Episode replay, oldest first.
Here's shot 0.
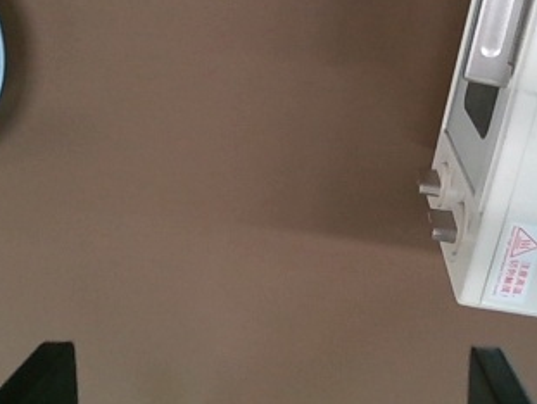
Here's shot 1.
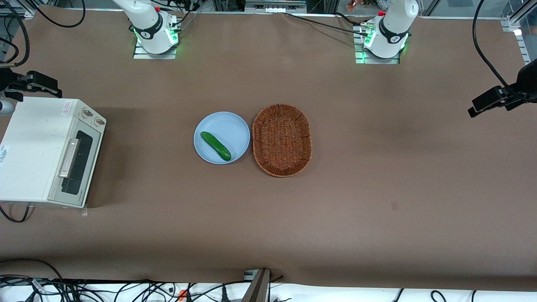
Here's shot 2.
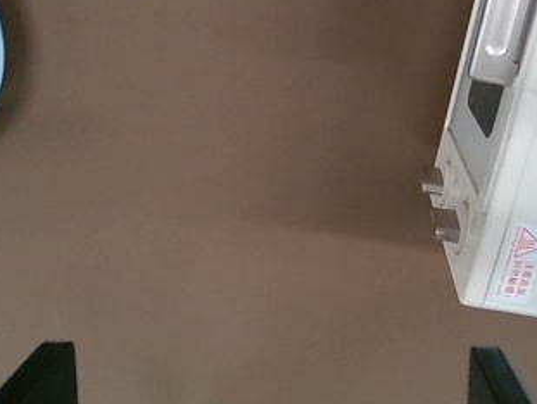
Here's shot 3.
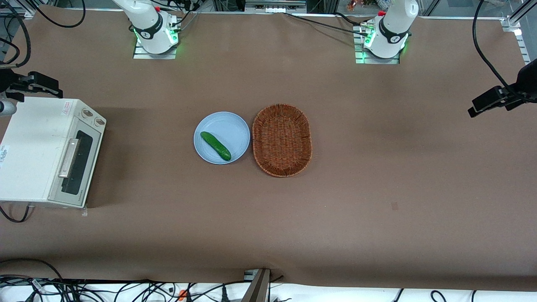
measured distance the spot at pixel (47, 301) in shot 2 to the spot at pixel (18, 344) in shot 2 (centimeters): 6.4
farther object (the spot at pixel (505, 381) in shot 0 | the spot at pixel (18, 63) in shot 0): spot at pixel (18, 63) in shot 0
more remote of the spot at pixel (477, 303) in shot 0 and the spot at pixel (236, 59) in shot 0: spot at pixel (236, 59) in shot 0
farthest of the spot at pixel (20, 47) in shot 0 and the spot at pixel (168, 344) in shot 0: spot at pixel (168, 344) in shot 0
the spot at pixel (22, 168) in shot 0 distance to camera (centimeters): 63.7
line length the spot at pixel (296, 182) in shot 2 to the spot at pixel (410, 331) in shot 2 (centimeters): 19.9
